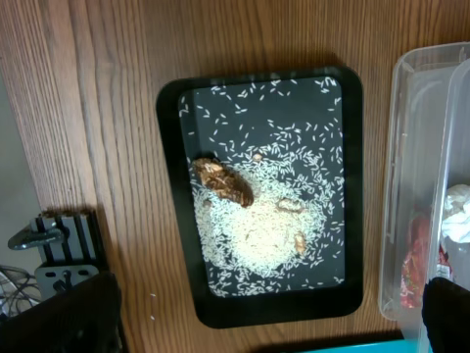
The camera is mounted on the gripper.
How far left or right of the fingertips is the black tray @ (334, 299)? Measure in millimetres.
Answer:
right 75
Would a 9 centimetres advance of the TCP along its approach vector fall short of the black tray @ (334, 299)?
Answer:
yes
